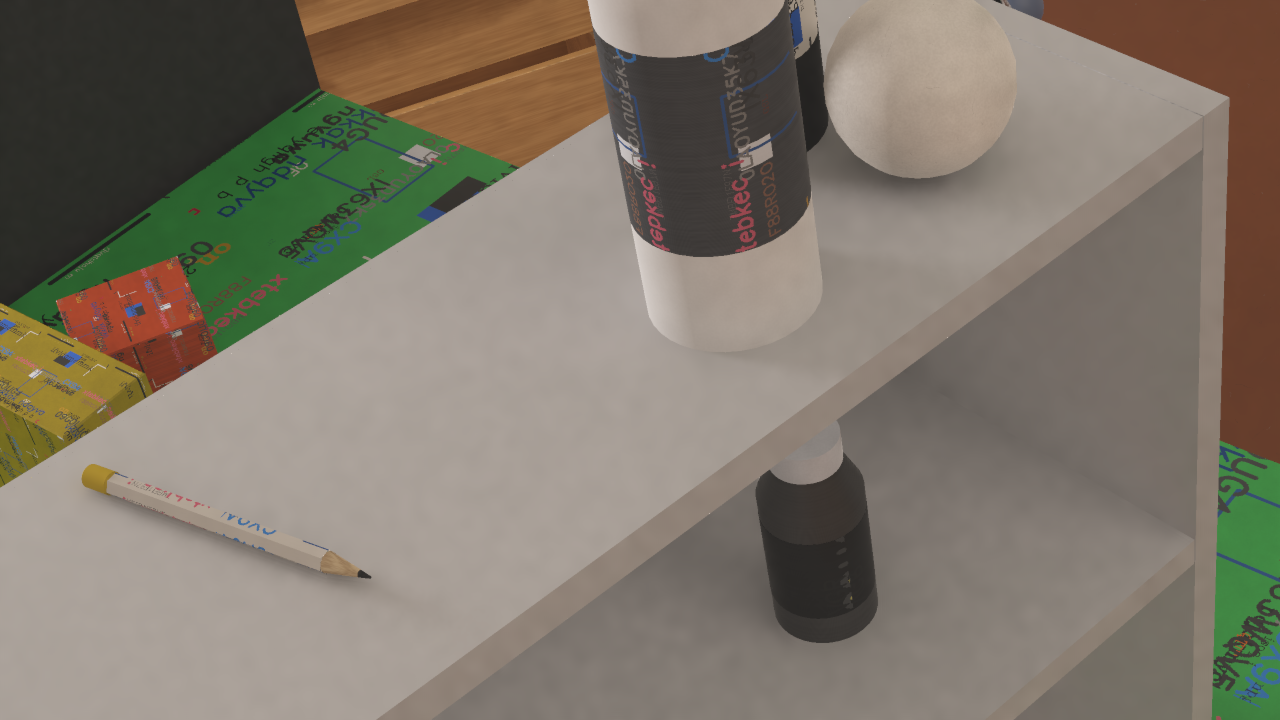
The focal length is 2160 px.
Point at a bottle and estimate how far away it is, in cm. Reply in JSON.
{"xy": [818, 541], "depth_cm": 85.5}
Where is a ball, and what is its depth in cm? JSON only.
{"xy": [920, 85], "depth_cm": 72.0}
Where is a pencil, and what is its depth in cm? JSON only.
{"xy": [218, 522], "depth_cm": 67.4}
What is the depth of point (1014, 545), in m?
0.919
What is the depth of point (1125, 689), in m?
1.011
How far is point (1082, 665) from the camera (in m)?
1.029
